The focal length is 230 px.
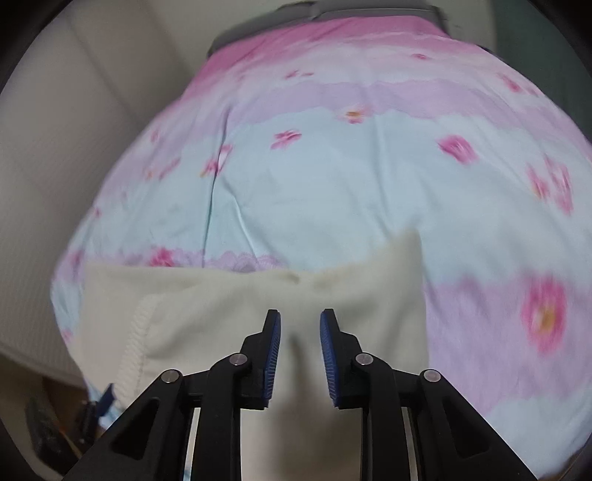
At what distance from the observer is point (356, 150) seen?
10.71 inches

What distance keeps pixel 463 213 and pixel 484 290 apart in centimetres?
8.4

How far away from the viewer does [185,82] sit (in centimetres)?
163.4

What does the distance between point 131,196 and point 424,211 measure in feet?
2.222

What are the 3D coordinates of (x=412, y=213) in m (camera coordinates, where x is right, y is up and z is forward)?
(0.120, 0.044, 0.216)

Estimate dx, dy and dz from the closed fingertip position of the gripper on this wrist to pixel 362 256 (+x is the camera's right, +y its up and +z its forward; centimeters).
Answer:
(6.2, 3.6, 9.0)

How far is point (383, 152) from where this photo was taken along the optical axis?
0.861ft

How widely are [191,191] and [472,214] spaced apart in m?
0.419

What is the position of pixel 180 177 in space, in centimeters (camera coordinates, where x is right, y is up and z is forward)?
(-23.5, 15.5, 39.5)

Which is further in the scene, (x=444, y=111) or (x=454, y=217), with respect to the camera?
(x=444, y=111)

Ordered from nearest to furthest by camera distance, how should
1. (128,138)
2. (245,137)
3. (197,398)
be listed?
1. (197,398)
2. (245,137)
3. (128,138)

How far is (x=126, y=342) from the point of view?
273 millimetres

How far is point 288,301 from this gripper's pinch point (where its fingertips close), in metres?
0.046

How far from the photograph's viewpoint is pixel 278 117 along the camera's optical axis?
1.176ft

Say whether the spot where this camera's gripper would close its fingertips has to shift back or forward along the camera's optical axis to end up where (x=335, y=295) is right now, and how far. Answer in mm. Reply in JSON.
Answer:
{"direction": "forward", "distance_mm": 39}

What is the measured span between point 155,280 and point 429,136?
455mm

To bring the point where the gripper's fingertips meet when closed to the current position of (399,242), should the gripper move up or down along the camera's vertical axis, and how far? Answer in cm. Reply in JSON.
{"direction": "up", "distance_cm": 4.7}

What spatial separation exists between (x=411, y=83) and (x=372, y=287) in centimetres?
42.8

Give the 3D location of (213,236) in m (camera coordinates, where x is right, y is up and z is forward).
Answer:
(-0.118, 0.026, 0.304)

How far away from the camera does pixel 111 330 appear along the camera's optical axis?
11.55 inches

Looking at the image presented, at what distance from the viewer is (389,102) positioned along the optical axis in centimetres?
31.0

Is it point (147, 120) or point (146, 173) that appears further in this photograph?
point (147, 120)

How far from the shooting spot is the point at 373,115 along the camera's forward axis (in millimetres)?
303

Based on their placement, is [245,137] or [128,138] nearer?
[245,137]

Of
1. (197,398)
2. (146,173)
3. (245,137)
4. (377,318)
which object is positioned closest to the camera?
(197,398)

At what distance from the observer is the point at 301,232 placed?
9.86 inches

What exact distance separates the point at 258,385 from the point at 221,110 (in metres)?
0.631
